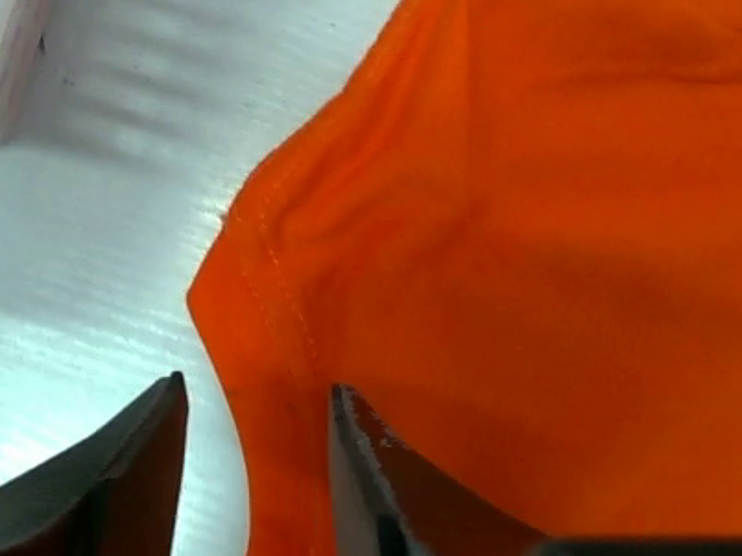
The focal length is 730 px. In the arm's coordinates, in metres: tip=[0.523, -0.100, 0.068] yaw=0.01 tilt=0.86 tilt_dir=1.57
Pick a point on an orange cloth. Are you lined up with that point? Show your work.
Orange cloth: pixel (573, 228)
Spot straight below the gripper: (262, 374)
Error right in the image ≈ 0.080 m
Error up in the image ≈ 0.039 m
Image right, in the arm's axes = (cos(yaw), sin(yaw)) = (cos(0.01), sin(0.01)) = (1.000, 0.010)
Image up, in the arm's axes = (-sin(yaw), cos(yaw)) = (-0.010, 1.000)
Move = error right * image right + error up * image up = 0.080 * (1.000, 0.010) + 0.039 * (-0.010, 1.000) = (0.080, 0.040) m
Goal = tip + move = (0.523, -0.100) + (0.080, 0.040) = (0.603, -0.060) m
Length of the move = sqrt(0.080^2 + 0.040^2) = 0.089 m
Lined up (within 0.02 m)? 0.089 >= 0.02, so no
